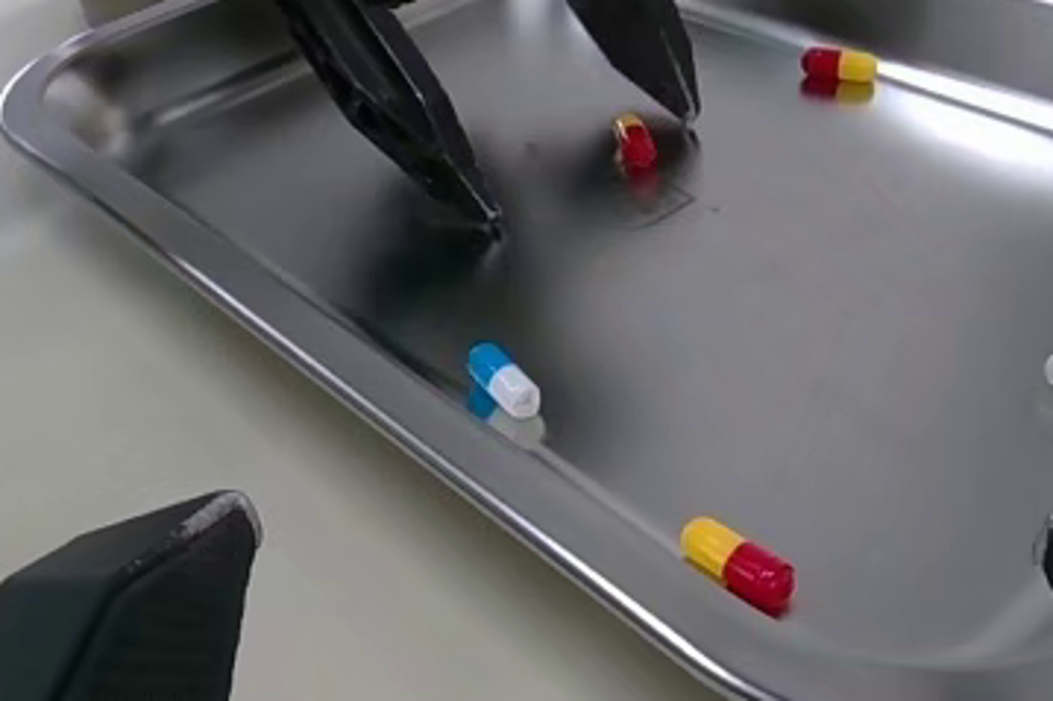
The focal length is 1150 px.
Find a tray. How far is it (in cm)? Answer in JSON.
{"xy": [787, 338], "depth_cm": 22.9}
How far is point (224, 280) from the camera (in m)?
0.220
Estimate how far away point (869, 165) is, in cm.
27.4
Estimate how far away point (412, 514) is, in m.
0.204
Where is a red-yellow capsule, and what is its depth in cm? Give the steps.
Position in the image: (717, 547)
Edge pixels: (684, 534), (791, 595)
Span in the image = √((791 − 684)² + (595 − 534)²) = 123 px
True span ≈ 2.0 cm
Depth = focal length × true span ÷ span in the image = 1150 × 2.0 ÷ 123 = 18.7 cm
